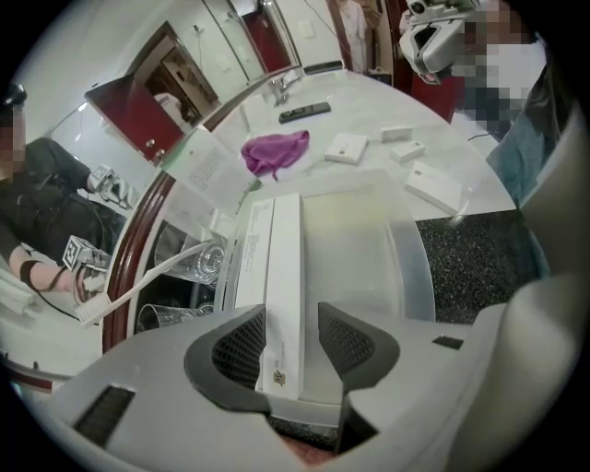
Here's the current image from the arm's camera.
Q: Estimate the camera's range to point x=347, y=114. Report lengths in inches. Tell me briefly.
A: It's 11.7 in away.
Q: Find the distance between point x=235, y=146 and the camera. Report lengths in inches. Tell me briefly.
A: Maybe 13.4 in.
Q: What is the Euclidean distance between point x=224, y=135 and point x=236, y=152 (inches)? Tell me briefly.
A: I'd say 2.2 in.
